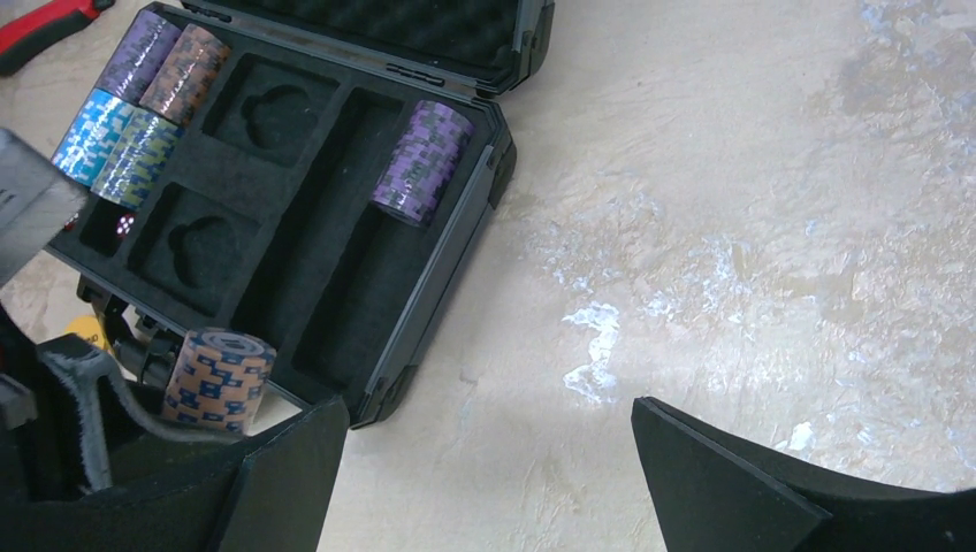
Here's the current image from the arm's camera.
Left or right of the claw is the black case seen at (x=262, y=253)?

Left.

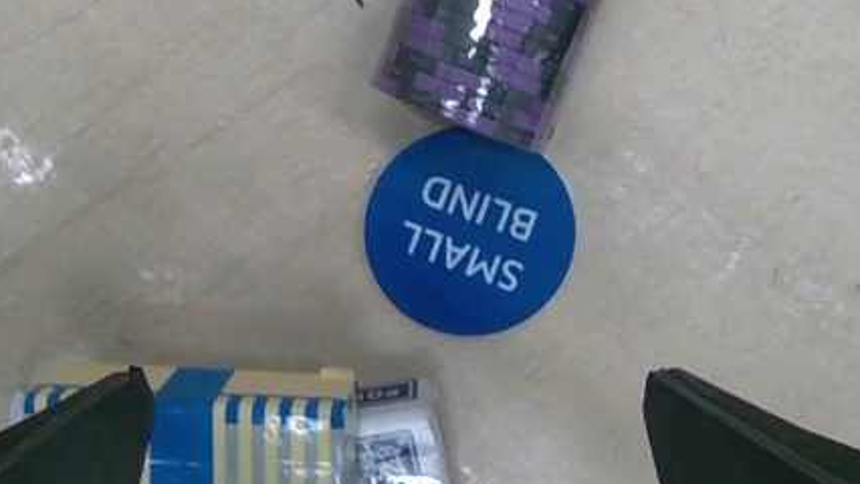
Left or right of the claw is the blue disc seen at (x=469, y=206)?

Right.

